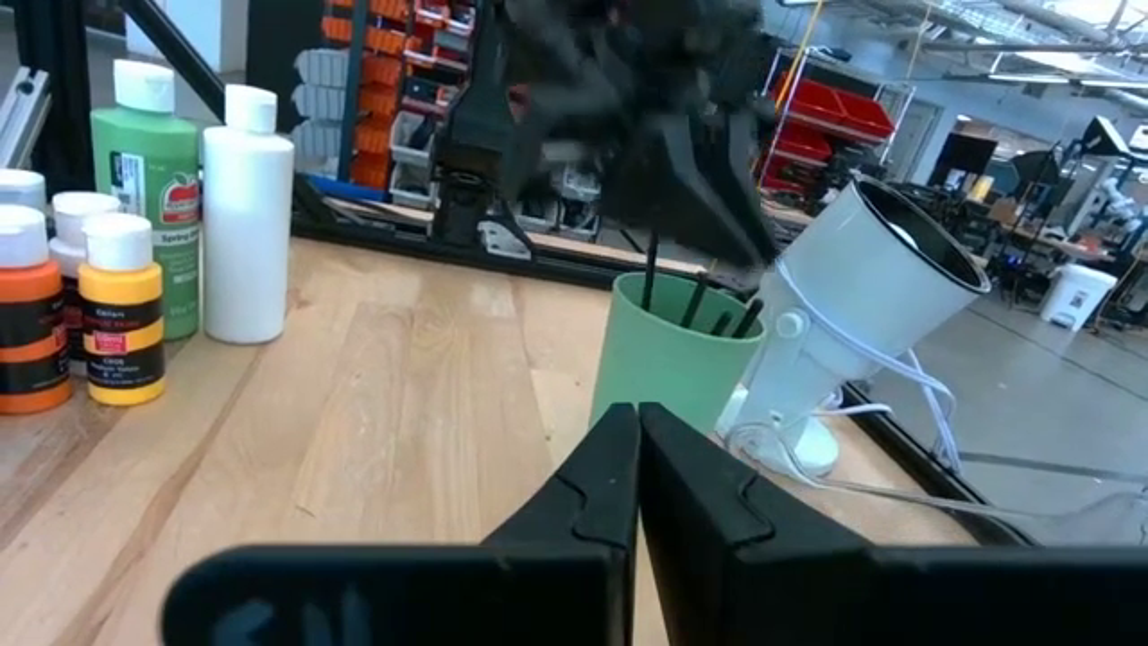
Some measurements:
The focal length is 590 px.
Between the white bottle located at (x=248, y=155) and the image centre, which has the smaller pixel x-coordinate, the object or the centre? the object
Measured horizontally, which side edge of the photo is a longer distance from the green bottle located at (x=146, y=140): left or right? right
